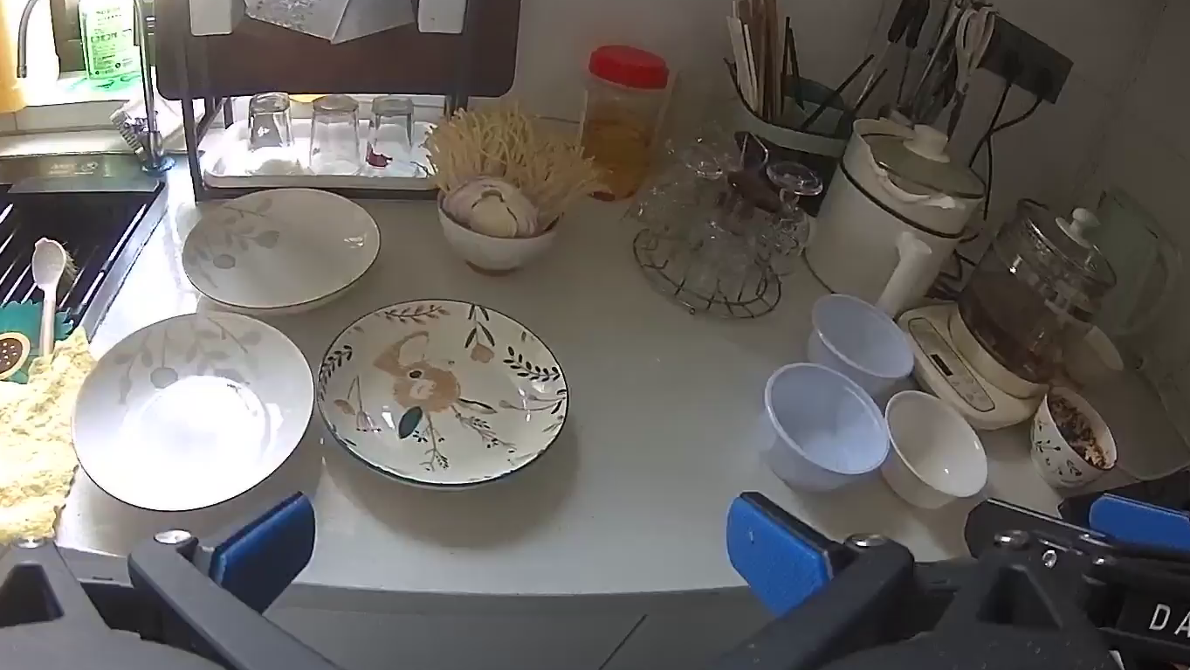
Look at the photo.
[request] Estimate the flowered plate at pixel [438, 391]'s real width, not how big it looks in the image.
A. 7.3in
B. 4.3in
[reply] A
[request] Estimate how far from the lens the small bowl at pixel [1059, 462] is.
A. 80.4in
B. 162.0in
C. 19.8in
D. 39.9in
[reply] C
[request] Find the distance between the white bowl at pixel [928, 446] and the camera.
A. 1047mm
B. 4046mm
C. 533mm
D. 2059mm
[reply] C
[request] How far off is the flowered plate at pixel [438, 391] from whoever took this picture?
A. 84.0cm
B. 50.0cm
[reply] B
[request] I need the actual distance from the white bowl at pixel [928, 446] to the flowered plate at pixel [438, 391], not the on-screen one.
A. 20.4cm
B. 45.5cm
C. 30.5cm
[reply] B
